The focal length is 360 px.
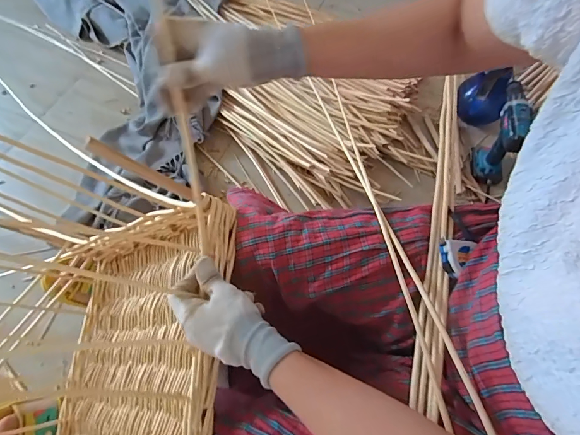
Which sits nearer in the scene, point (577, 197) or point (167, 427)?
point (577, 197)

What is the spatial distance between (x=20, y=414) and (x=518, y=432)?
719 millimetres

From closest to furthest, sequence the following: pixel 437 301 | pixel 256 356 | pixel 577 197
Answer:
1. pixel 577 197
2. pixel 256 356
3. pixel 437 301

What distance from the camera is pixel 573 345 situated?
0.700 feet

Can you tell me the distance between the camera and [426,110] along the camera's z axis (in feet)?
3.383

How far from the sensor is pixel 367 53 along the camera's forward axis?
1.304 feet

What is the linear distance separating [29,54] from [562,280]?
1527mm

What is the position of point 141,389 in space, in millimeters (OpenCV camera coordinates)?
(-216, 249, 516)

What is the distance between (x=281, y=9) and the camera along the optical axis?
121.9cm

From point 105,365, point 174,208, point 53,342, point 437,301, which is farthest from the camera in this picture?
point 53,342

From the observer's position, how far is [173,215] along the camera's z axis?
543 mm

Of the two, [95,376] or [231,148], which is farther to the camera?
[231,148]

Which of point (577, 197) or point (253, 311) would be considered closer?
point (577, 197)

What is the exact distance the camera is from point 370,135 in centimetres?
96.1

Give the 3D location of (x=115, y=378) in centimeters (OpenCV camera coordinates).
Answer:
(-28.0, 25.8, 57.1)

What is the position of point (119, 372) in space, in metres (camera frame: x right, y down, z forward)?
(-0.271, 0.247, 0.567)

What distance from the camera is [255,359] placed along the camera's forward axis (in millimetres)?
357

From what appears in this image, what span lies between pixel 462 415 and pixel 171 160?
2.756 feet

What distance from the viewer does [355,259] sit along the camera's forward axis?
0.472m

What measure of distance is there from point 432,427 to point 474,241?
0.241 meters

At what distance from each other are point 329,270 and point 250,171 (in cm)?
58.1

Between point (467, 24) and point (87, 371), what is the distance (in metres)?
0.772

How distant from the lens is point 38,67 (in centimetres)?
116.6
